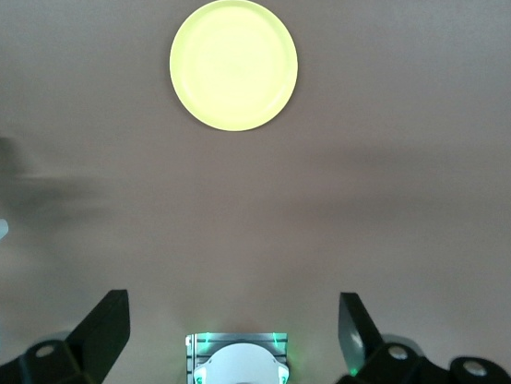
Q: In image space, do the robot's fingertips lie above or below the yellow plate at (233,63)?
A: Below.
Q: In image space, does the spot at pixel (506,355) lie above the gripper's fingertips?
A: No.
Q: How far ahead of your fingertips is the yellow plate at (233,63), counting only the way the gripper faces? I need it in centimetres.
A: 38.5cm.
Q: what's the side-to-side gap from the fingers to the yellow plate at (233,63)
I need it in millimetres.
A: Left 26mm.
